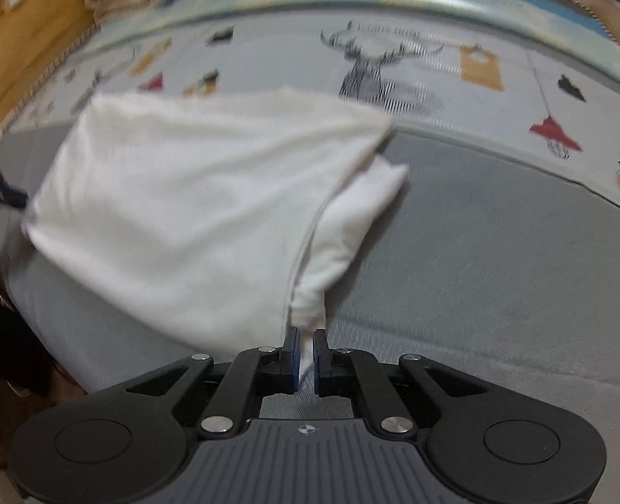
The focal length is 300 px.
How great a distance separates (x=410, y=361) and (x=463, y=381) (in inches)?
0.75

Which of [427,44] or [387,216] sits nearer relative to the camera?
[387,216]

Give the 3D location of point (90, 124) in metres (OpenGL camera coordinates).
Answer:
(-0.338, 0.202, -0.350)

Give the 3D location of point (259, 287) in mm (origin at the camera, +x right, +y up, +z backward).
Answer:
(-35, -25, -212)

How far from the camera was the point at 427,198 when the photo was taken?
24.8 cm

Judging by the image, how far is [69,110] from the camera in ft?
1.598

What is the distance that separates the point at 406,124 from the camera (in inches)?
11.30

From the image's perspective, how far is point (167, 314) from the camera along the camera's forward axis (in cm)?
22.7

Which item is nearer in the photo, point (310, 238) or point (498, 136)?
point (310, 238)

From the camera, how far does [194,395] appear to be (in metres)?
0.071

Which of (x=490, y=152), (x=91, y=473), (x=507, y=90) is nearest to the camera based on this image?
(x=91, y=473)

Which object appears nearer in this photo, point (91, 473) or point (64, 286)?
point (91, 473)

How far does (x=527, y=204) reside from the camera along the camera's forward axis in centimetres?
23.0

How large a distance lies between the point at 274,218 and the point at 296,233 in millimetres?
24

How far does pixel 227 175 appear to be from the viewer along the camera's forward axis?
10.20 inches

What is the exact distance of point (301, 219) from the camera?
227 mm

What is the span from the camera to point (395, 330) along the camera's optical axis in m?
0.208

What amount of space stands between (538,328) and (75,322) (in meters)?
0.446

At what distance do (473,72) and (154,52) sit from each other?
0.608 metres

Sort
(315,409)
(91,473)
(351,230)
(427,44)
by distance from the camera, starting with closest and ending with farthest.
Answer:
1. (91,473)
2. (315,409)
3. (351,230)
4. (427,44)

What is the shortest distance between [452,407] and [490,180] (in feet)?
0.831

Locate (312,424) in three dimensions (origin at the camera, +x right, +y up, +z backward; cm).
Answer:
(0.1, -3.6, -5.7)

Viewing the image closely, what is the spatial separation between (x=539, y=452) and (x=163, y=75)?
609 mm
